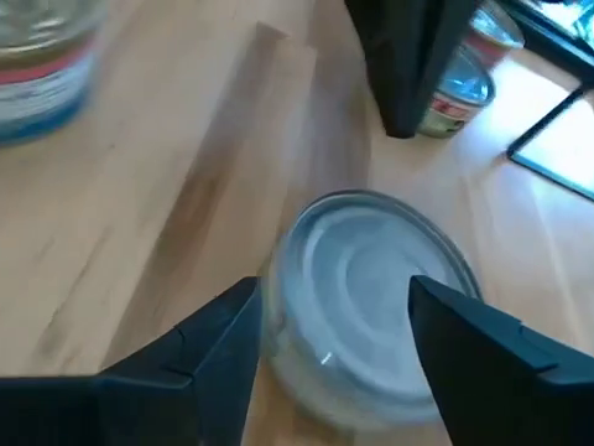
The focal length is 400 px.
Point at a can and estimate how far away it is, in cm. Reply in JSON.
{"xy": [364, 291], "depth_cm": 13.9}
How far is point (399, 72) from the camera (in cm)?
14.9
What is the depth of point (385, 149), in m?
0.24
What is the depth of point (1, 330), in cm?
11.5
